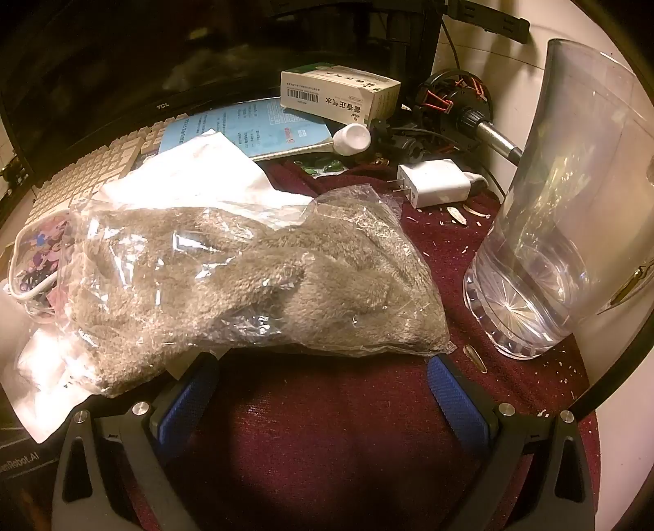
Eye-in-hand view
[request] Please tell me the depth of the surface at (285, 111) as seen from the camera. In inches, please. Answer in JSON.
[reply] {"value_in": 9}
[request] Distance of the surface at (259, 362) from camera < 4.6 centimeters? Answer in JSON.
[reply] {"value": false}
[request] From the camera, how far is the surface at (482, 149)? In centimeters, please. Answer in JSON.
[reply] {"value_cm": 18}
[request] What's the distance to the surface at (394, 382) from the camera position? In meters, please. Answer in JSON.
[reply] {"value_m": 0.11}
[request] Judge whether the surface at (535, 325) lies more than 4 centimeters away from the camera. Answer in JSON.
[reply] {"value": true}
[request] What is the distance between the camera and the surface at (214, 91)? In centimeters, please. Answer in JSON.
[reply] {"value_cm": 23}
